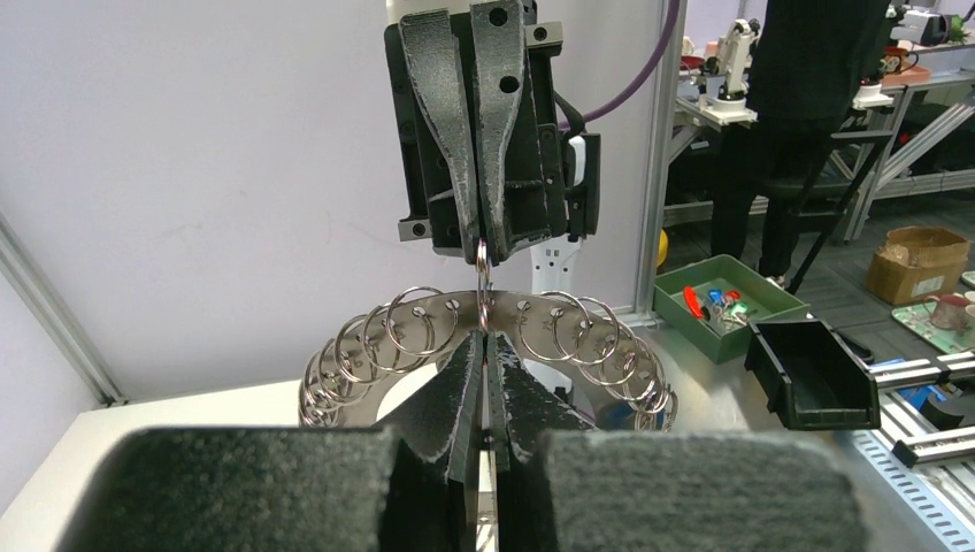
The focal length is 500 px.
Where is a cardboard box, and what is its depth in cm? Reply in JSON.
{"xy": [914, 259], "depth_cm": 210.9}
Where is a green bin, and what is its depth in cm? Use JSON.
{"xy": [693, 328], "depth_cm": 85.7}
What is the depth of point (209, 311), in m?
0.85
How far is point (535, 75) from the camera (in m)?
0.23
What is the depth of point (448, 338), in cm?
15.1
